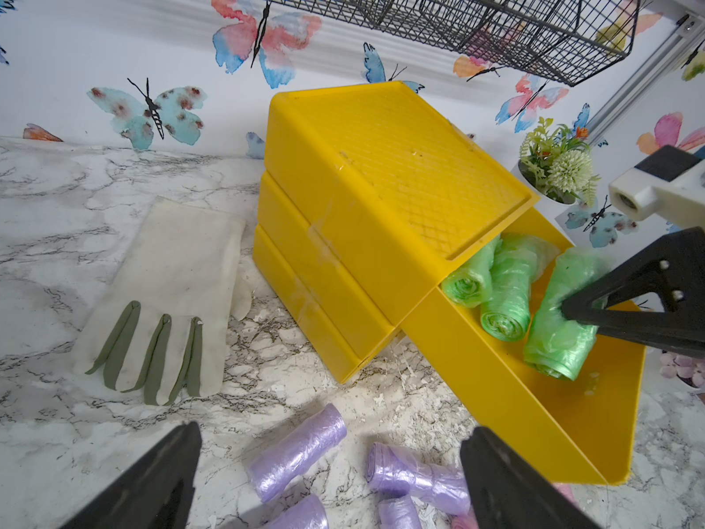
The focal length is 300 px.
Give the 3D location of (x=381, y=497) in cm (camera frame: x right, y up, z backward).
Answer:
(2.9, -22.8, -30.9)

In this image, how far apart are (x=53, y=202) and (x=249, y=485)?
412mm

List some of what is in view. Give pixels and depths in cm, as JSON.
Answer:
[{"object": "purple rolls", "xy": [296, 453], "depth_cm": 27.7}]

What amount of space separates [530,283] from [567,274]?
0.094 ft

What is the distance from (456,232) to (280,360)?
244mm

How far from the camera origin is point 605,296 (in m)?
0.232

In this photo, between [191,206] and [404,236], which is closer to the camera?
[404,236]

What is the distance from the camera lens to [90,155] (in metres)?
0.420

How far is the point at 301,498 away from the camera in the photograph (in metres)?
0.284

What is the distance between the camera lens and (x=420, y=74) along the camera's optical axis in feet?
1.751

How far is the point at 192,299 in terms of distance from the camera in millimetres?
344

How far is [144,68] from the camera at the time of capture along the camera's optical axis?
38.0 cm

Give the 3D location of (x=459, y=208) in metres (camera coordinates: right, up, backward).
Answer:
(0.085, 0.042, -0.246)

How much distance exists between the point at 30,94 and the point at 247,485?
524 mm

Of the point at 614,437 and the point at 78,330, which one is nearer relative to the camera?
the point at 614,437

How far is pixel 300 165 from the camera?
25.4 cm

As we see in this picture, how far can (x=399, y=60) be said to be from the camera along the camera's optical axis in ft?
1.641

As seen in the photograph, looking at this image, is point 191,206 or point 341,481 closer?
point 341,481
